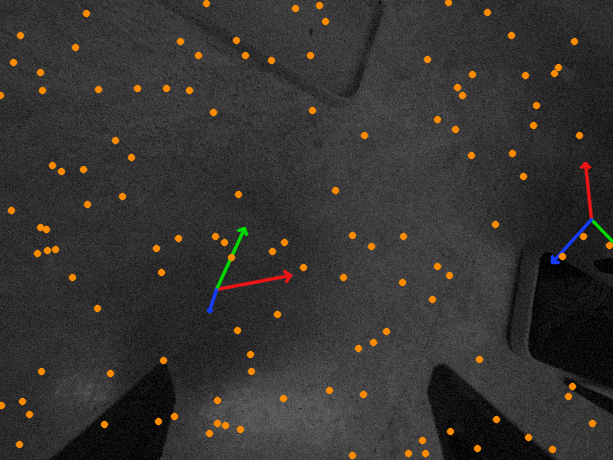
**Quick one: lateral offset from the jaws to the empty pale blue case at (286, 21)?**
5 millimetres to the left

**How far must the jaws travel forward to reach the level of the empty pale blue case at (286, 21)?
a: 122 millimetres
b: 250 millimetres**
a

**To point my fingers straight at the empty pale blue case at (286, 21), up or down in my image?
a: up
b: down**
a

